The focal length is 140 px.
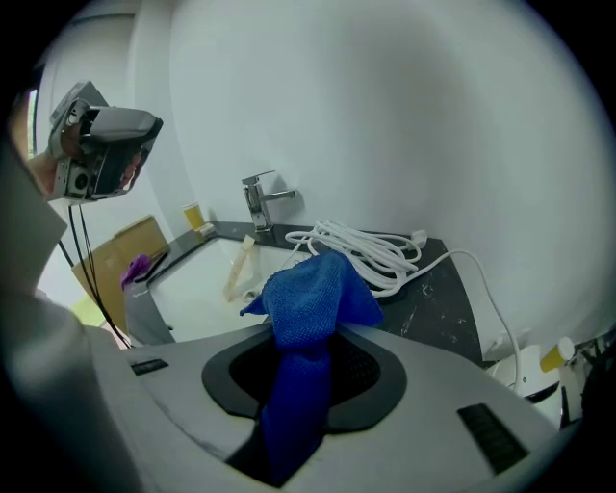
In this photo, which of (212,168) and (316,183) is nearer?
(316,183)

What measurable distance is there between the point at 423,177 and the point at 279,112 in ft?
1.451

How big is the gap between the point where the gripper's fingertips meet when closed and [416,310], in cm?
20.2

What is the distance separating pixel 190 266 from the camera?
0.503 m

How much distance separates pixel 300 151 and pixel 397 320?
0.468 meters

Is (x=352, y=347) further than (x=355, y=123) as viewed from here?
No

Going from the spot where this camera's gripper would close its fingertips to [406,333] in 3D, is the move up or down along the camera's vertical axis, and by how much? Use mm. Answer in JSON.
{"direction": "down", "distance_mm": 70}

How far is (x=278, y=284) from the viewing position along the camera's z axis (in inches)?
3.82

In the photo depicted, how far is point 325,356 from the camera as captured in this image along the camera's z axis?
81mm

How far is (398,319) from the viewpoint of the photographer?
0.607 feet

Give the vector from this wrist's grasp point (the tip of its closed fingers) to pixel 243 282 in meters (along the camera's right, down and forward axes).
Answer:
(-0.234, 0.085, 0.406)

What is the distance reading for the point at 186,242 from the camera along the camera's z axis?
626mm

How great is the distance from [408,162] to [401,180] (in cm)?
4.8

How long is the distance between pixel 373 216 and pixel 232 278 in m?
0.508

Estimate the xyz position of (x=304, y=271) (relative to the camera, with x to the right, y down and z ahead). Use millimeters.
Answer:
(-3, 18, 104)

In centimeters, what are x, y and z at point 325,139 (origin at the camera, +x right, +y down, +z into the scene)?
(4.8, -29.0, 34.0)

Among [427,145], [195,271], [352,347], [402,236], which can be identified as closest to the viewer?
[352,347]

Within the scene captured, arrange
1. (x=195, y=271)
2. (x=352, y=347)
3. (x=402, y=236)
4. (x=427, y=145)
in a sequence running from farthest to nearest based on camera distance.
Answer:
(x=195, y=271), (x=402, y=236), (x=427, y=145), (x=352, y=347)

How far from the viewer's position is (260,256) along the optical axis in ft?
1.625

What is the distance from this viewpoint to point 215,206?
0.710m

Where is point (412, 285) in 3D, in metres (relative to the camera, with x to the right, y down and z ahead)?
(0.190, 0.072, 0.228)

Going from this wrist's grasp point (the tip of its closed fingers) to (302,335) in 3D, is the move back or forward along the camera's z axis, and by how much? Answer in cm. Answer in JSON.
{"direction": "back", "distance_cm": 3.0}

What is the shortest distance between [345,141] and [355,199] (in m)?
0.161

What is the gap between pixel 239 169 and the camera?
0.517 meters

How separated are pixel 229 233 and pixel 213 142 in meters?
0.424

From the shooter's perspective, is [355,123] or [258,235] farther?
[258,235]

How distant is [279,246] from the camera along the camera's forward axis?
45.1 centimetres
